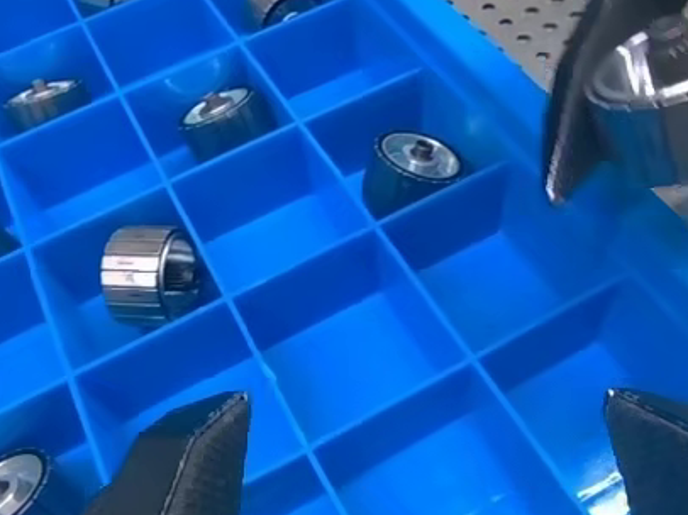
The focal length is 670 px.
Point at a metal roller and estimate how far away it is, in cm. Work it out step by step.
Location: (149, 275)
Edge pixels: (102, 276), (200, 276)
Size in pixels = 200 - 102 = 98 px
Real size ≈ 3.2 cm
Depth = focal length · real size / size in pixels = 670 · 3.2 / 98 = 21.9 cm
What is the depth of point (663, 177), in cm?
14.5
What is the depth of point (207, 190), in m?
0.24
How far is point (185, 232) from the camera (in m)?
0.23
